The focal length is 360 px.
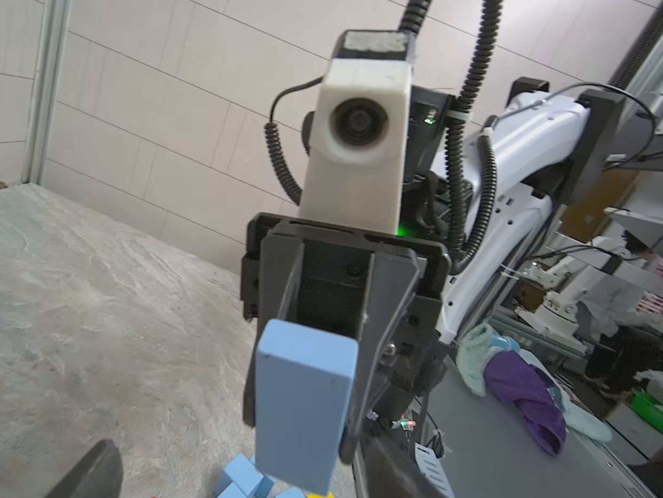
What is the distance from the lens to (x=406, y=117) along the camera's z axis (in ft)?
0.48

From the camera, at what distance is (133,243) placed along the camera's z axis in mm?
621

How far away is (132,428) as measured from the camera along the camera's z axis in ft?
1.04

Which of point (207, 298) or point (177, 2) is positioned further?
point (177, 2)

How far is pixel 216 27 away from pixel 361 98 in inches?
25.42

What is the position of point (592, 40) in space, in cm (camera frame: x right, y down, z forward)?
(40.8, -31.9, 70.3)

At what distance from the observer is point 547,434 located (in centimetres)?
70.0

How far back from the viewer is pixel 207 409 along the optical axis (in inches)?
15.25

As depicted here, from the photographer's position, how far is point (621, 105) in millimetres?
408

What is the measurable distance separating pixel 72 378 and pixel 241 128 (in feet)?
1.72

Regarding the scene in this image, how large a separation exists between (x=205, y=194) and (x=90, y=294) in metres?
0.34

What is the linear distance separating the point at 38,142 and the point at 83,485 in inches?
33.29

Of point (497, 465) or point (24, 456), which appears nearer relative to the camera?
point (24, 456)

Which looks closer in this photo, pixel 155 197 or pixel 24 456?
pixel 24 456

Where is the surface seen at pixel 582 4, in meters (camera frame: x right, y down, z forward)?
(0.385, -0.368, 0.686)

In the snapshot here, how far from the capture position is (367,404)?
137 millimetres

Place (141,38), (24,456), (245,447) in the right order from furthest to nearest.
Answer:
(141,38), (245,447), (24,456)

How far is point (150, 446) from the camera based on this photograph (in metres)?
0.31

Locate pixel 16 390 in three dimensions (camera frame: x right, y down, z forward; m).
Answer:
(-0.296, 0.127, 0.279)

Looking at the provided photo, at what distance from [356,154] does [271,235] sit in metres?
0.05

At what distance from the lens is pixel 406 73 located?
5.68 inches

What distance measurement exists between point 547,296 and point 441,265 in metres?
1.18

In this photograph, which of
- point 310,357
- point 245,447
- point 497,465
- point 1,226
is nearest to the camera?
point 310,357
